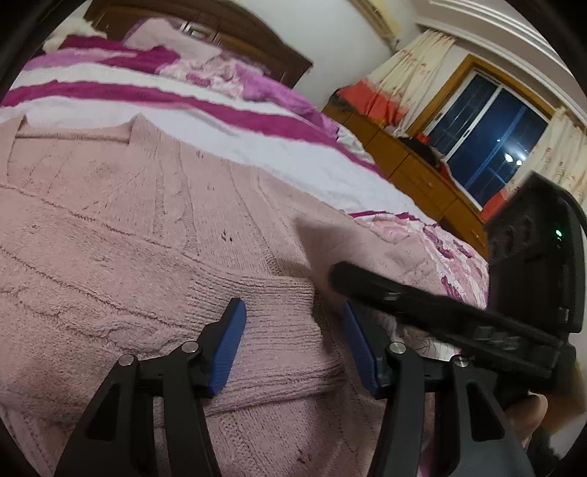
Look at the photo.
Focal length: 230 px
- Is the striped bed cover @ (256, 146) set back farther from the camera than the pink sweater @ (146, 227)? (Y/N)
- Y
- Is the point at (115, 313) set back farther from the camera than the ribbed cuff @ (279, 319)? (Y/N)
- N
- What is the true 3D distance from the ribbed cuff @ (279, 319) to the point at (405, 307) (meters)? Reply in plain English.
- Going straight from the ribbed cuff @ (279, 319) to the point at (405, 307) covers 0.068 meters.
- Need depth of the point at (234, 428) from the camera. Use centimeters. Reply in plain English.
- The distance from the camera to the point at (234, 428) is 7.3 centimeters.
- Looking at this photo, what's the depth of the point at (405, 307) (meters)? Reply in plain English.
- The point at (405, 307) is at a depth of 0.092 meters.
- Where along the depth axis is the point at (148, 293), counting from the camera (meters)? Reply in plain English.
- The z-distance from the camera to the point at (148, 293) is 0.094 meters.
